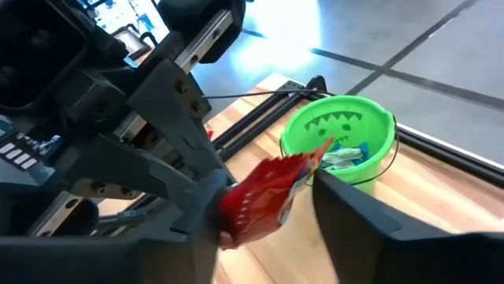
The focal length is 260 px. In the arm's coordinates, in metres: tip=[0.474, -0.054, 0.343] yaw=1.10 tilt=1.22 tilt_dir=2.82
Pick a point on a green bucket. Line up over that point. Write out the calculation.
Green bucket: at (340, 142)
Where the gripper would land: below the image
Offset right in the image ≈ 0.053 m
Offset up in the image ≈ 0.294 m
Image right, in the arm's axes = (cos(yaw), sin(yaw)) = (cos(1.10), sin(1.10)) = (0.454, 0.891)
Image up, in the arm's axes = (-sin(yaw), cos(yaw)) = (-0.891, 0.454)
Move = offset right · image right + offset up · image up = 0.053 · (0.454, 0.891) + 0.294 · (-0.891, 0.454) = (-0.238, 0.181) m
Goal = tip + move = (0.474, -0.054) + (-0.238, 0.181) = (0.236, 0.127) m
Distance to move = √((-0.238)² + 0.181²) = 0.299 m
Lined up before the move (within 0.02 m)? 0.299 ≥ 0.02, so no
